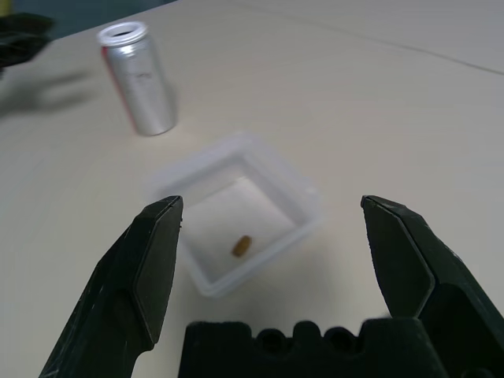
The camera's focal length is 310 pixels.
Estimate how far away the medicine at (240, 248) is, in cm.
24.5
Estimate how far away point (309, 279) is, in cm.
21.6
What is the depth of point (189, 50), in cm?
55.7
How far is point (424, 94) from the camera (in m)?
0.358
